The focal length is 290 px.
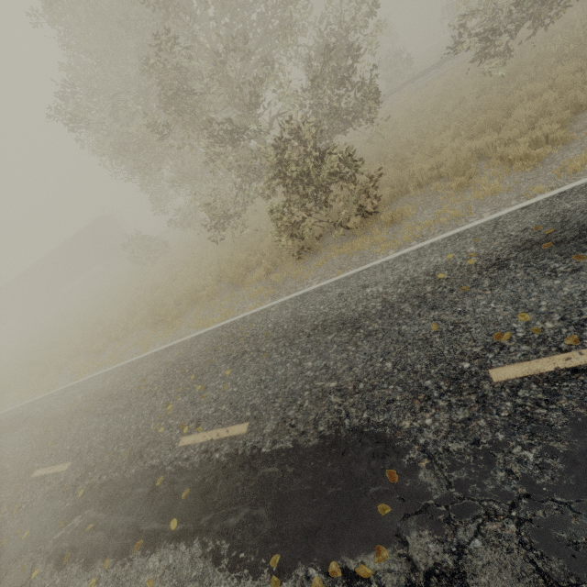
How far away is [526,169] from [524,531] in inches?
287

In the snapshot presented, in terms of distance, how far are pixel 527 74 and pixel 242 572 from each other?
673 inches

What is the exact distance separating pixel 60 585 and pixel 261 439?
3657mm

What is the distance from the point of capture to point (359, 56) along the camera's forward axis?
9.95 metres

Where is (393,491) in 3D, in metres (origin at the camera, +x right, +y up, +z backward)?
(1.04, -2.07, -3.07)

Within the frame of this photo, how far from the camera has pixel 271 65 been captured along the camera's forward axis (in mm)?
10352

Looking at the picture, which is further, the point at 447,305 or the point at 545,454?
the point at 447,305

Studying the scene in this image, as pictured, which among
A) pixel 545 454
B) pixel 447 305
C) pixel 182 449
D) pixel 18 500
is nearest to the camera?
pixel 545 454

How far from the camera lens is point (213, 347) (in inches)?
299

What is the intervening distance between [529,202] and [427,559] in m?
6.08

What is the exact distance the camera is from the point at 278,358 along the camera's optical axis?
5766 millimetres

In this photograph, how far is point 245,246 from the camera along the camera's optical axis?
12781 mm

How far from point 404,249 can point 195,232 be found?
2110cm

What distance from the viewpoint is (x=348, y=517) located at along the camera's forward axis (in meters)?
3.10

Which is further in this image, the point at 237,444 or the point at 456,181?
the point at 456,181

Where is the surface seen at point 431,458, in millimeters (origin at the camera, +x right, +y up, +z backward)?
(1464, -1746, -3113)

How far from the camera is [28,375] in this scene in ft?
52.9

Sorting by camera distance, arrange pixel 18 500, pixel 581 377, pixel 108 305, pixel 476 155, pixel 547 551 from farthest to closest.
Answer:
pixel 108 305 → pixel 476 155 → pixel 18 500 → pixel 581 377 → pixel 547 551

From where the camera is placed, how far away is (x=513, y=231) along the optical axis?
516cm

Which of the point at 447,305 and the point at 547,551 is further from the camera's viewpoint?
the point at 447,305

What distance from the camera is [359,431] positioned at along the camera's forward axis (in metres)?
3.75

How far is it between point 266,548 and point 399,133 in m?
16.2
